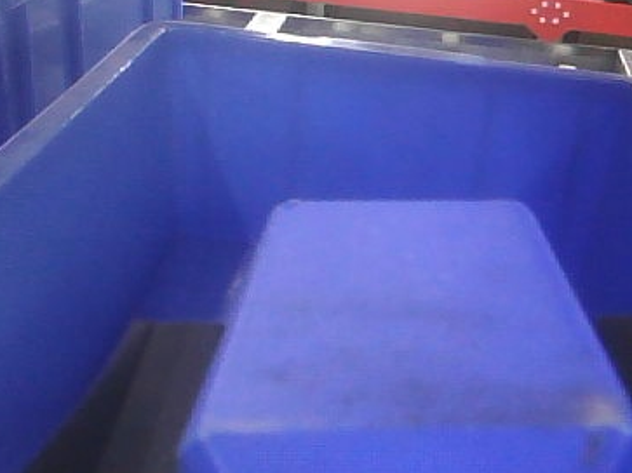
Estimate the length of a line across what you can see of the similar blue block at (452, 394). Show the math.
Real span ≈ 3.9 cm
Opposite edges: (199, 394), (627, 394)
Apparent span = 627 - 199 = 428 px
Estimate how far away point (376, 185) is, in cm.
64.7
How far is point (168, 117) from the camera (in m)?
0.615
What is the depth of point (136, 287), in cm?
58.4
